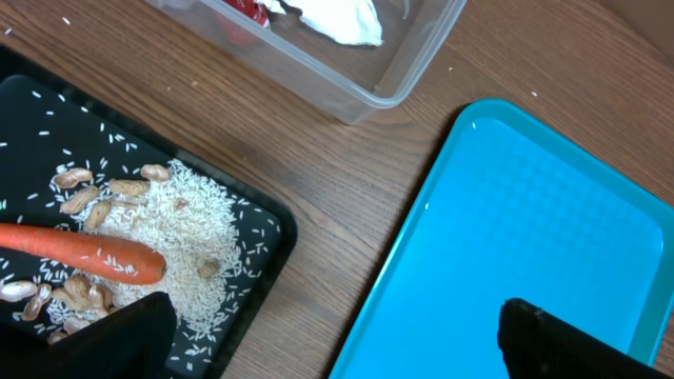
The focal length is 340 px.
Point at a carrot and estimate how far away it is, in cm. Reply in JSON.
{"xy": [85, 253], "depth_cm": 25.0}
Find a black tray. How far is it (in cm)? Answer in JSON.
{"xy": [31, 137], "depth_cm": 26.6}
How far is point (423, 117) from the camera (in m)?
0.337
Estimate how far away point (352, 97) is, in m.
0.234
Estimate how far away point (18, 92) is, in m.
0.266
